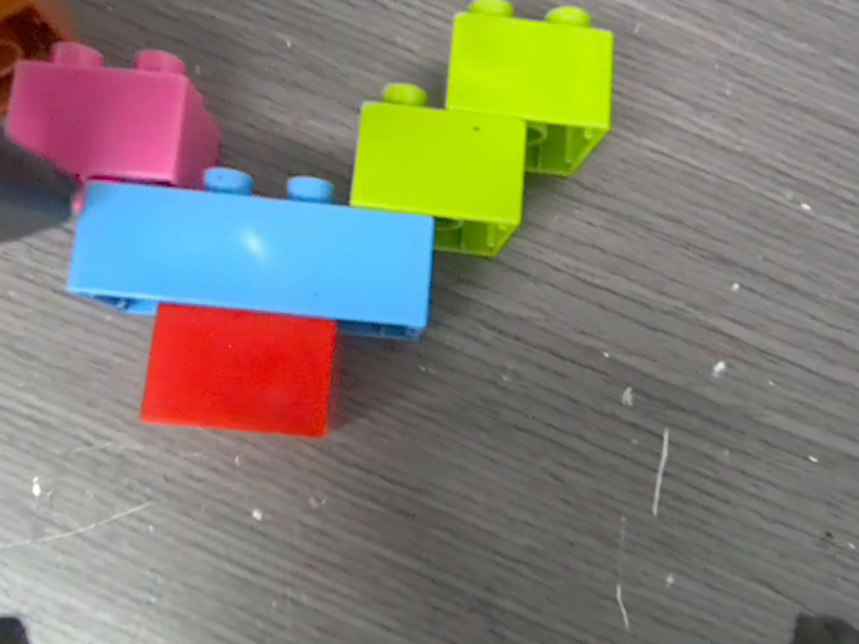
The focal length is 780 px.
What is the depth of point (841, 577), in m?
0.16
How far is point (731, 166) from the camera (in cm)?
17.5
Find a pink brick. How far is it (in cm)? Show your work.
Position in the image: (115, 122)
Edges: (107, 180), (119, 68)
Size in pixels = √((119 - 107)² + (180 - 68)²) = 113 px
True size ≈ 1.9 cm
Depth = focal length × true size / size in pixels = 780 × 1.9 / 113 = 13.1 cm
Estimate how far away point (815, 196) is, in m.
0.17
